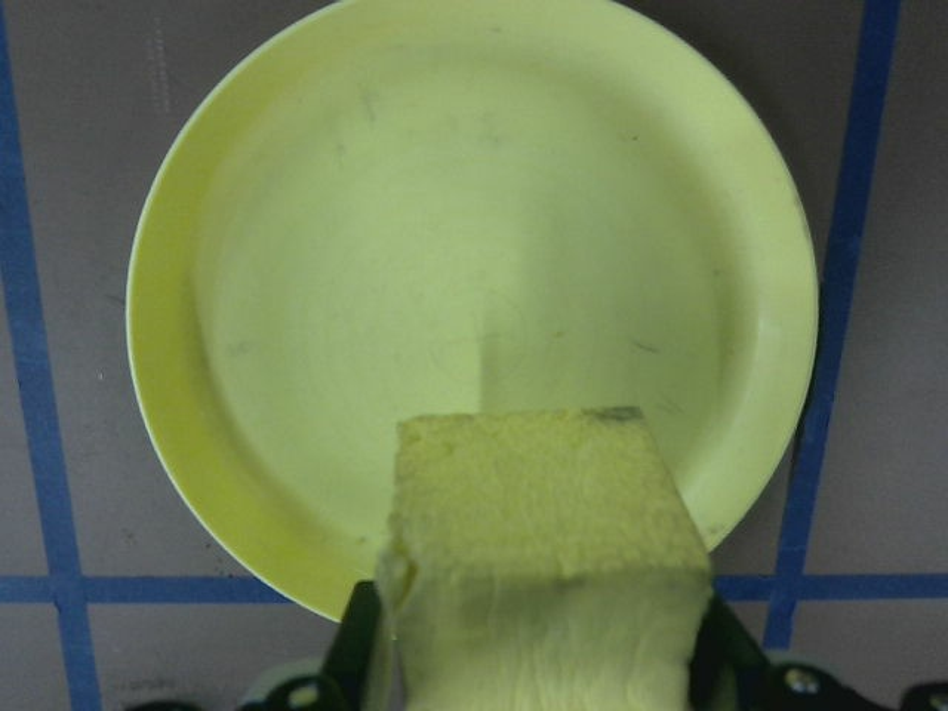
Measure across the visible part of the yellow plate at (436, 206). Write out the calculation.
True size ≈ 18.1 cm
Opposite edges: (131, 348), (805, 221)
Apparent size = √((805 - 131)² + (348 - 221)²) = 686 px
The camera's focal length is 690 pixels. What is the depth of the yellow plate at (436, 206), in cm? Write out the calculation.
Distance = focal length · true size / apparent size = 690 · 18.1 / 686 = 18.2 cm
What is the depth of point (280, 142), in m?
0.180
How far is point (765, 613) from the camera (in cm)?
23.5
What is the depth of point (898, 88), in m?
0.190
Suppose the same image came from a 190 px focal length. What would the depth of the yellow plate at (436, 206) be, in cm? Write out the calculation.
Distance = focal length · true size / apparent size = 190 · 18.1 / 686 = 5.0 cm
